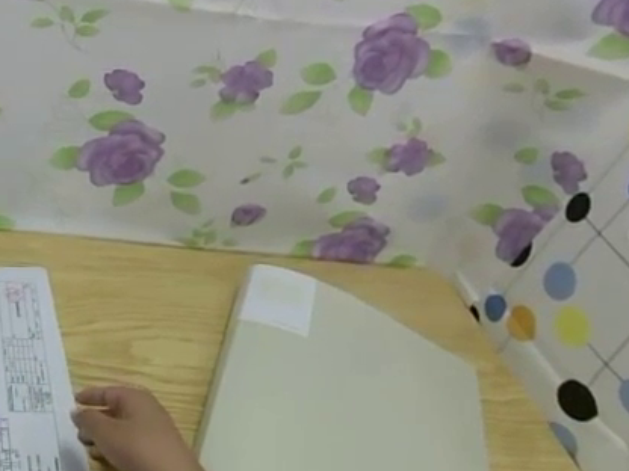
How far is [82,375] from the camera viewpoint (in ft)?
1.963

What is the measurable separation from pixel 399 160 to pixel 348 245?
12.2cm

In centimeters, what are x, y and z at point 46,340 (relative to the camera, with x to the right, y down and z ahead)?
(-22.6, 10.4, 61.4)

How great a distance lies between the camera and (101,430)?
1.582ft

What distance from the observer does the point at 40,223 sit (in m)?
0.720

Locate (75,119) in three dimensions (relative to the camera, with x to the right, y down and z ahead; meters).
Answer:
(-0.212, -0.118, 0.648)

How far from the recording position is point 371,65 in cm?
72.7

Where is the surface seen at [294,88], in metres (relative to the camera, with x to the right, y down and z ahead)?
(-0.019, -0.150, 0.705)

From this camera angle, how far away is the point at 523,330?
835 millimetres

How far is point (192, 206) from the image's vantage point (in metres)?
0.758

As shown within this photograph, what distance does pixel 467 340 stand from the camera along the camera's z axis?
862 millimetres

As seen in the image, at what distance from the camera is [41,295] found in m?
0.648

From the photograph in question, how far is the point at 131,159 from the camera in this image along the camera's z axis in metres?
0.702
